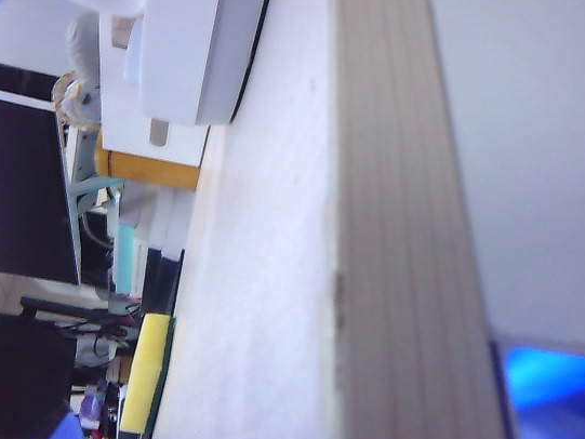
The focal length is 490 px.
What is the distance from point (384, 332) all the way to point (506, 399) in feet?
0.06

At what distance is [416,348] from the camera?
65 millimetres

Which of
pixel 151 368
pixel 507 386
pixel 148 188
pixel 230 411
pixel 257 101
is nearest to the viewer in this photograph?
pixel 507 386

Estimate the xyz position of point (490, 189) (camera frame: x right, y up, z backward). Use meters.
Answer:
(0.035, 0.005, -0.085)

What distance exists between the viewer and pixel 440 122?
0.294ft

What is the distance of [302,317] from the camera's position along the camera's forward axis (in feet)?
0.25

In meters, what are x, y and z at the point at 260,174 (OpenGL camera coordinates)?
(-0.010, 0.014, -0.149)

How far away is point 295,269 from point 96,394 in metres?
2.07

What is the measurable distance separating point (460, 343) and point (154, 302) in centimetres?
82.5

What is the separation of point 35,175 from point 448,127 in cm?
75.3

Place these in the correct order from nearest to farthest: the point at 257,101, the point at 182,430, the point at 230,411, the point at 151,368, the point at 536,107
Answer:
the point at 536,107
the point at 230,411
the point at 257,101
the point at 182,430
the point at 151,368

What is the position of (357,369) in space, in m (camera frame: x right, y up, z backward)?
(0.008, -0.019, -0.061)

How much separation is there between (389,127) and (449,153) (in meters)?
0.01

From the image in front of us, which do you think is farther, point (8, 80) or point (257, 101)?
point (8, 80)

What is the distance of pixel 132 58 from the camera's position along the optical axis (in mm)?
288

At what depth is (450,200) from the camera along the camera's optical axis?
81 mm

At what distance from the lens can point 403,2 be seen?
103 mm

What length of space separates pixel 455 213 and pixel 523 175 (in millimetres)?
18

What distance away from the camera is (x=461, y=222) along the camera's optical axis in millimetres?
79

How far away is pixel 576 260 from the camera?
0.270 feet

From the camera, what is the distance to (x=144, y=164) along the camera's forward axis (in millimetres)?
670

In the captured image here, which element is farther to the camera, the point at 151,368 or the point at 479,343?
the point at 151,368

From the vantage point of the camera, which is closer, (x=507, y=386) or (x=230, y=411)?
(x=507, y=386)
